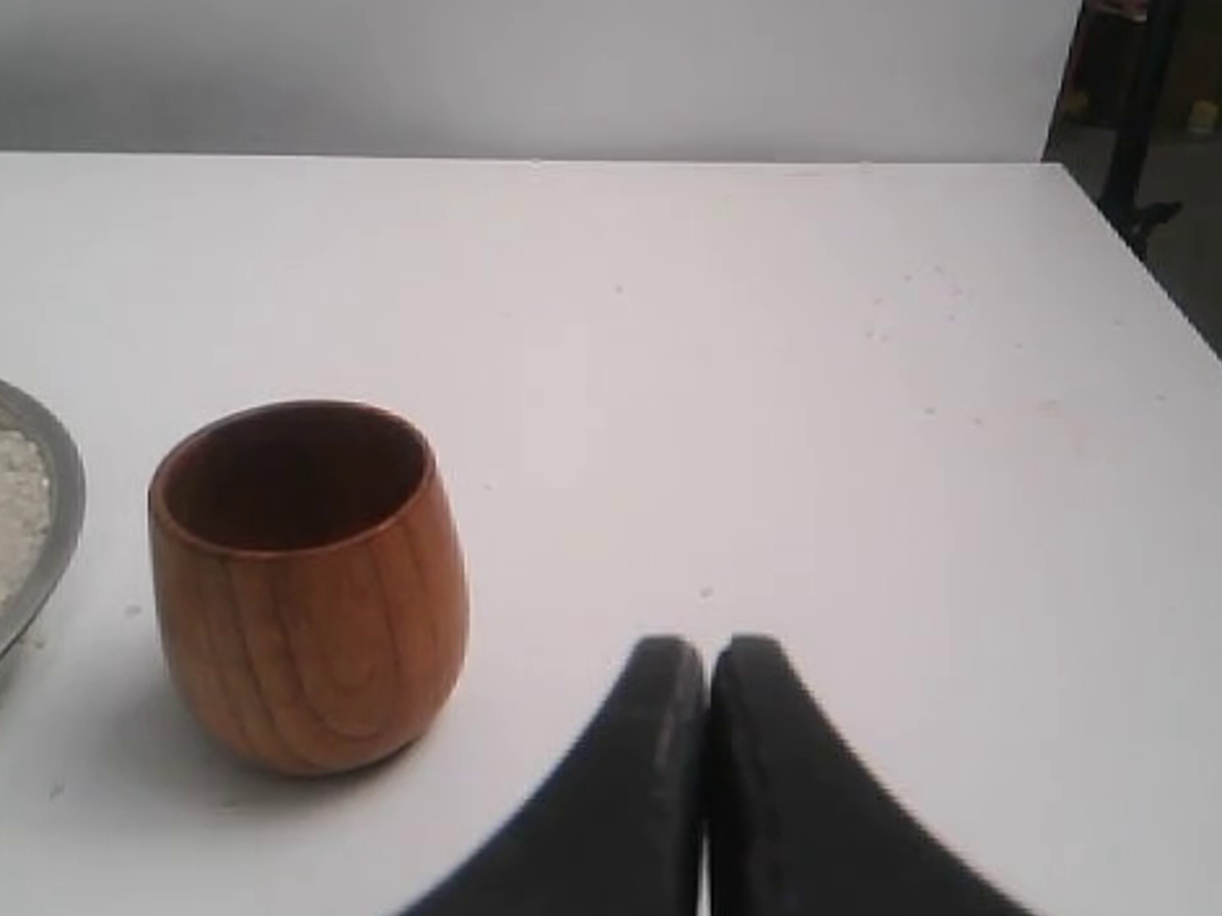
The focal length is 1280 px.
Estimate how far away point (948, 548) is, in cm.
42.7
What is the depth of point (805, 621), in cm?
39.3
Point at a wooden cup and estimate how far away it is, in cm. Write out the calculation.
Pixel: (302, 528)
Edge pixels: (287, 402), (333, 770)
Span in pixels = √((333 − 287)² + (770 − 402)²) = 371 px
True span ≈ 9.6 cm
Depth = focal length × true span / span in pixels = 1280 × 9.6 / 371 = 33.1 cm
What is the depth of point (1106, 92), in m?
2.825
